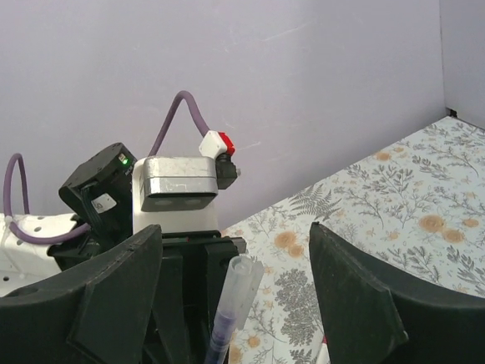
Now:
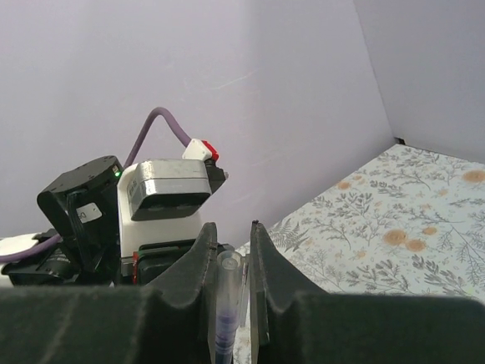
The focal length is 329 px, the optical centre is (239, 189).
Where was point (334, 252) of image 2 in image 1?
[365, 229]
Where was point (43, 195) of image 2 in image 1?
moved
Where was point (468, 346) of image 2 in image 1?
on the gripper
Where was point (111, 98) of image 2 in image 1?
[151, 45]
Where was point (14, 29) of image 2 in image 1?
out of view
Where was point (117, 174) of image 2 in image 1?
moved
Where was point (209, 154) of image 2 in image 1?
moved
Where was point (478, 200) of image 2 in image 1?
out of view
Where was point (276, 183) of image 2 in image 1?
[313, 146]
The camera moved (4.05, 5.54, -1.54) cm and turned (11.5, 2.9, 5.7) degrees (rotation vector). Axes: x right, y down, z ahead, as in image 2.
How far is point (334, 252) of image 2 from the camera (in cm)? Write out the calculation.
In image 1: (365, 229)
Lens distortion: small
Without the rotation = (365, 229) rotated by (-11.5, -2.9, -5.7) degrees = (358, 285)
Parallax in y = 285 − 252 = 33 px
Pixels from centre = 285 − 189 = 96 px
Depth = (focal length × move down − pixels from centre × move ahead) / parallax = (329 × 5.54 − 96 × (-1.54)) / 33 = (1822.66 − (-147.84)) / 33 = 1970.5 / 33 = 59.7 cm
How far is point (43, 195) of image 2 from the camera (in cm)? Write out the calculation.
In image 1: it moved, so can't triangulate
Depth ≈ 24.5 cm
